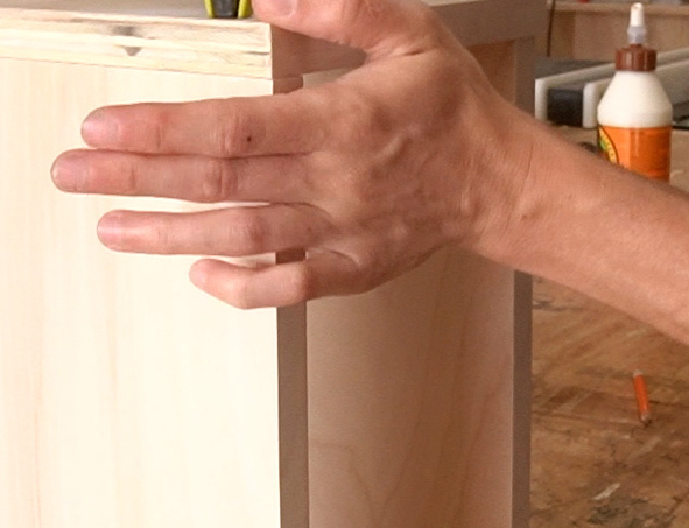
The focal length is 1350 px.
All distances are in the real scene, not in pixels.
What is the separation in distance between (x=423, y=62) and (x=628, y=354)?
2.62ft

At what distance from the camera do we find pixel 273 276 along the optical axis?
0.63m

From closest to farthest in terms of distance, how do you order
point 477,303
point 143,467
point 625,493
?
point 143,467
point 477,303
point 625,493

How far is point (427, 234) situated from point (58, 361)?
0.24m

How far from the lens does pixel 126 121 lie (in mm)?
606

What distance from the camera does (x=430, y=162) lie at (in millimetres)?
652

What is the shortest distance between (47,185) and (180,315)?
0.11m

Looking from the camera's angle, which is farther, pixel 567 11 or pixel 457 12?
pixel 567 11

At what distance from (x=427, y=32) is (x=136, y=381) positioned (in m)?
0.24

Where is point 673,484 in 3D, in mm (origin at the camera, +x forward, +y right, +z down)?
(1096, 269, 181)

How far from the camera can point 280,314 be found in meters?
0.67

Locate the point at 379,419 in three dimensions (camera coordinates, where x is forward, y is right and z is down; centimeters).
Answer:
(93, 2, 11)

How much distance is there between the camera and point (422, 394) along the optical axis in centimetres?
91

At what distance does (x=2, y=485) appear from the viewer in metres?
0.81

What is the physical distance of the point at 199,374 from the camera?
0.71m

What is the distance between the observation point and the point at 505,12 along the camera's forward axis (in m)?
0.83

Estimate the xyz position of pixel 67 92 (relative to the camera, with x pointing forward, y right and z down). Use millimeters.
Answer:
(721, -145, -90)

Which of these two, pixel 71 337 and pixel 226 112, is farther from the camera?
pixel 71 337

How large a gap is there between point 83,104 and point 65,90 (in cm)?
1

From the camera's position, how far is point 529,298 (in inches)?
34.6

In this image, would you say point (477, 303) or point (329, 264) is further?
point (477, 303)

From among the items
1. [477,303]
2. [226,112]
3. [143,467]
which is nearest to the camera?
[226,112]

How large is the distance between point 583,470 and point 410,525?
234mm
